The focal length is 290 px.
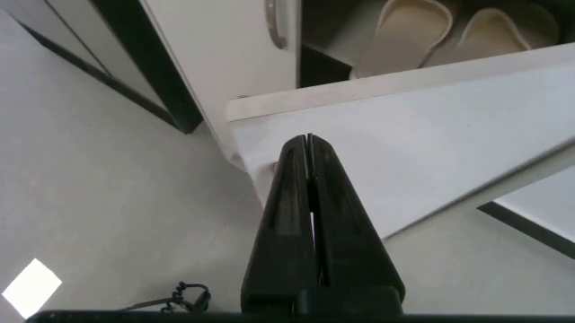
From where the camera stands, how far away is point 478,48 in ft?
1.362

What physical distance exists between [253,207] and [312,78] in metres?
0.589

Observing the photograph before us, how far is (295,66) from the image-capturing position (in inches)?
15.95

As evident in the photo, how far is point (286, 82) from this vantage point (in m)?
0.449

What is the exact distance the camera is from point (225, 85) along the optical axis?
0.585m

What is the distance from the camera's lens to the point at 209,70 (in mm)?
571

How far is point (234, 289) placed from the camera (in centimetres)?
88.7

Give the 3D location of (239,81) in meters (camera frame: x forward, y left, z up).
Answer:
(0.538, 0.085, 0.144)

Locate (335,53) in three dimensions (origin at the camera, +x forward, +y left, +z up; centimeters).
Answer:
(43.6, -7.3, 15.8)

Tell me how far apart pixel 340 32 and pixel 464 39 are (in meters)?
0.177

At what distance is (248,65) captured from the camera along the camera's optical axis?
1.555ft

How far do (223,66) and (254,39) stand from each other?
0.139 metres

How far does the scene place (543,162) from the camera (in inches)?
11.17
